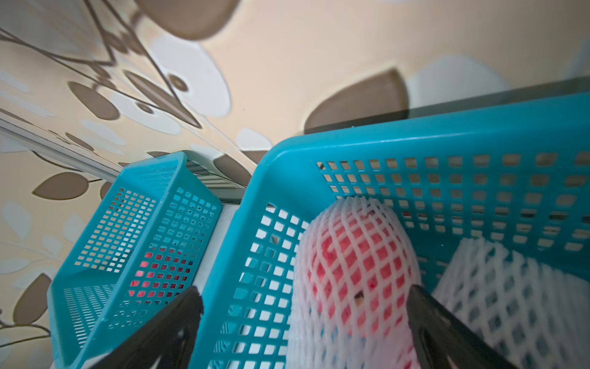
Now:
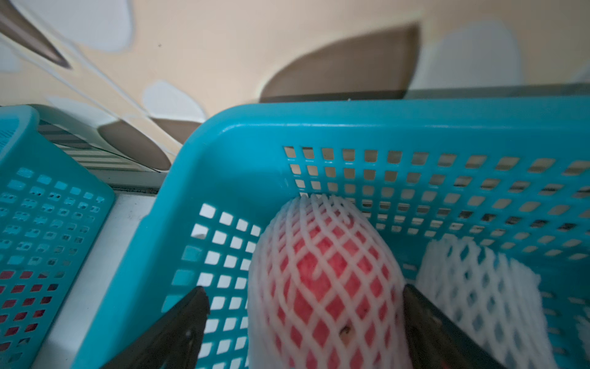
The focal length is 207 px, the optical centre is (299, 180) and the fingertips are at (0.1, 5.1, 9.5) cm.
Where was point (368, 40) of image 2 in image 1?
[364, 84]
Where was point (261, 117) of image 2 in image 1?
[300, 145]
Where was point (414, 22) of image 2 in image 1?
[392, 67]
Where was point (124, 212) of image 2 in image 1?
[227, 217]
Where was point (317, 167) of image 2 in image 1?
[341, 175]
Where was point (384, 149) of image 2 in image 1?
[382, 158]
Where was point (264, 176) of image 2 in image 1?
[309, 184]
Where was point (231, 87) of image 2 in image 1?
[285, 125]
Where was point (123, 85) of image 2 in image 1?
[226, 133]
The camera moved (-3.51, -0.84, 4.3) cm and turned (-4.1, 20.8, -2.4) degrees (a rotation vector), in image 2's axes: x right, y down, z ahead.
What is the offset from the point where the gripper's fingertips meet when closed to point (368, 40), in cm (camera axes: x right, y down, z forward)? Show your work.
Same point in image 1: (364, 84)
Lens distortion: small
With the camera's turn undone = (364, 84) rotated by (4.1, -20.8, 2.4) degrees = (292, 72)
Shift in x = 292 - 368 = -76 px
Pixels from centre = 292 - 299 = -7 px
Depth = (focal length * move right - pixels from centre * move ahead) / shift = (207 * (-3.51) - (-7) * 4.3) / (-76) = (-726.57 - (-30.1)) / (-76) = -696.47 / (-76) = 9.2 cm
Right of the camera ≈ 3.0 cm
Down from the camera ≈ -5.8 cm
Offset = (right, down, depth) - fingertips = (3.0, -5.8, 9.2) - (0.1, 5.1, 9.5) = (2.9, -10.9, -0.3) cm
Would the fingertips close on that exact spot? no
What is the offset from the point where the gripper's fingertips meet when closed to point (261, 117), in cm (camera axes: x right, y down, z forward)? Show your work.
Same point in image 1: (300, 145)
Lens distortion: small
With the camera's turn undone = (300, 145) rotated by (4.1, -20.8, 2.4) degrees = (223, 125)
Shift in x = 223 - 261 = -38 px
Pixels from centre = 223 - 299 = -76 px
Depth = (focal length * move right - pixels from centre * move ahead) / shift = (207 * (-3.51) - (-76) * 4.3) / (-38) = (-726.57 - (-326.8)) / (-38) = -399.77 / (-38) = 10.5 cm
Right of the camera ≈ -2.0 cm
Down from the camera ≈ -3.0 cm
Offset = (right, down, depth) - fingertips = (-2.0, -3.0, 10.5) - (0.1, 5.1, 9.5) = (-2.1, -8.1, 1.0) cm
Would the fingertips close on that exact spot? no
